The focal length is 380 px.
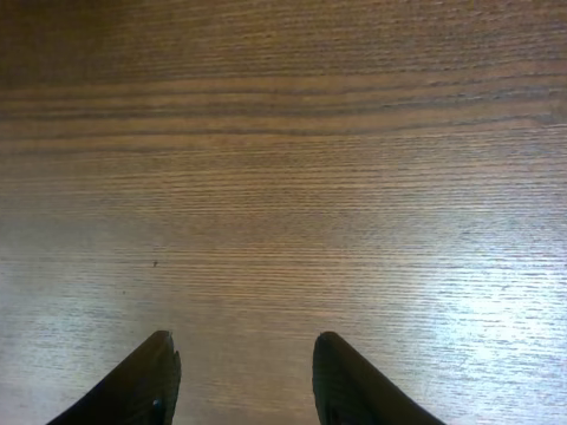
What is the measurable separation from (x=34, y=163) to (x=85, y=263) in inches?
2.70

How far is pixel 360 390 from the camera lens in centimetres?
6.5

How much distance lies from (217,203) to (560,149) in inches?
6.65

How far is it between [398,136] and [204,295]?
0.465ft

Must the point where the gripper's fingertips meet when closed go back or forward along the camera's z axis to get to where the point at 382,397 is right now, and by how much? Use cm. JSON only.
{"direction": "back", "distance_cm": 3.1}

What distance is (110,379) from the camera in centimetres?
6.4

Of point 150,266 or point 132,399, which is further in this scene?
point 150,266

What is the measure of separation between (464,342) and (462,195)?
0.087 metres

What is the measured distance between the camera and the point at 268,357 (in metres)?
0.241

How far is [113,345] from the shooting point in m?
0.249

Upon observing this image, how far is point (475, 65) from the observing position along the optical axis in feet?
0.603

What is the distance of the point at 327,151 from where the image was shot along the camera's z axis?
0.656ft

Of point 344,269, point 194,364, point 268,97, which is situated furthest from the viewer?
point 194,364

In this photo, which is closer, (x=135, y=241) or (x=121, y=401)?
(x=121, y=401)

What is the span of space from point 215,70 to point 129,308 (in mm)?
157

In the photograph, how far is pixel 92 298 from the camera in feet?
0.785

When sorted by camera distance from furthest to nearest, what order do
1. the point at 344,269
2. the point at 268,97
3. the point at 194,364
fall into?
the point at 194,364 → the point at 344,269 → the point at 268,97

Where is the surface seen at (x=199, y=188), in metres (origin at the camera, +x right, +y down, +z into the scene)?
(-0.048, -0.014, 0.211)

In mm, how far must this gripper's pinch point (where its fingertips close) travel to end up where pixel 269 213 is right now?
123

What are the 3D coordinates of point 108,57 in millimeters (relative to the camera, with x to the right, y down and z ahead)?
(-93, -82, 193)

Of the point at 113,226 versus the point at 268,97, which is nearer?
the point at 268,97

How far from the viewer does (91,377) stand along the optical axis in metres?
0.260

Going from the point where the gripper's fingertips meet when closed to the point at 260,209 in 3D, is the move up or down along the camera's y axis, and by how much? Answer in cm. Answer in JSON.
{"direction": "up", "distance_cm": 3.6}

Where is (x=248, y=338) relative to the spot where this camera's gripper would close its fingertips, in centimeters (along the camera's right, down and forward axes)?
(-1.2, 4.4, 14.4)

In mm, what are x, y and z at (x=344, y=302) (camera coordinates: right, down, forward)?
(34, 52, 225)

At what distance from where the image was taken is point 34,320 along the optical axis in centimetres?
24.9

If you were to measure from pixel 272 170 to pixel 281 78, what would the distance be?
0.047m
